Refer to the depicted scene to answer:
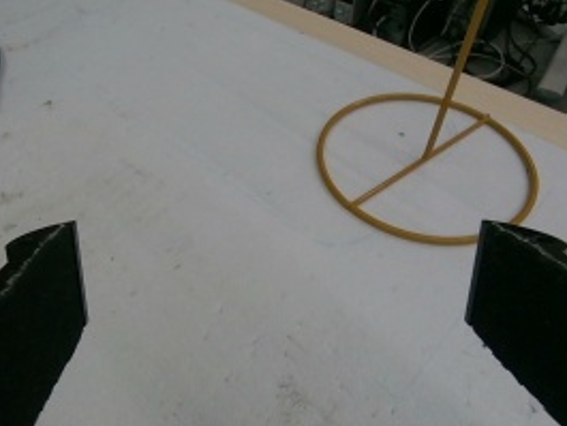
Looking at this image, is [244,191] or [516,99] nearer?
[244,191]

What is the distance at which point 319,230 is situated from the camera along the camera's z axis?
1.028ft

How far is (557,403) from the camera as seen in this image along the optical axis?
3.17 inches

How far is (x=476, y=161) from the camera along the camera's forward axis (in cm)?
36.0

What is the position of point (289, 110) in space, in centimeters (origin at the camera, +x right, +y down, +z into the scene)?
(0.4, -8.6, 39.8)

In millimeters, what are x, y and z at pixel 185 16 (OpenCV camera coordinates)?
(-109, -217, 504)

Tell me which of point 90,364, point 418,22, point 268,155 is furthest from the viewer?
point 418,22

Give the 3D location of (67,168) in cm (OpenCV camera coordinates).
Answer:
(-16.7, -3.5, 34.2)

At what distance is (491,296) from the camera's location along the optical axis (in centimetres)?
9.7

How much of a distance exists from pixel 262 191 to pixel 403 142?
0.120 metres

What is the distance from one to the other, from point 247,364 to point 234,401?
0.021m

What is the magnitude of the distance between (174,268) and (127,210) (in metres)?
0.062

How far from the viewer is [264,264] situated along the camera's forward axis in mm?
293

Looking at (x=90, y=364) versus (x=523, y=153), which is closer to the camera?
(x=90, y=364)

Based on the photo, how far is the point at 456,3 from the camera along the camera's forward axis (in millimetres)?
1537

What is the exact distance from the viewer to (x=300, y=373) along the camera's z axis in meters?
0.248

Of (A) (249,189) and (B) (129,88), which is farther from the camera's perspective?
(B) (129,88)

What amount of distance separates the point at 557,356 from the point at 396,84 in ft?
1.231

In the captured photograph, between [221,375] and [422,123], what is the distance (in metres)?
0.258

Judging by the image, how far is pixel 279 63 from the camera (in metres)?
0.445

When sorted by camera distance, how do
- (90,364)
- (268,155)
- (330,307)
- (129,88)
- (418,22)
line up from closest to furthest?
(90,364), (330,307), (268,155), (129,88), (418,22)

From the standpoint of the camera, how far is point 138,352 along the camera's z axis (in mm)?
249

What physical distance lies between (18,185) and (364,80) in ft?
0.999
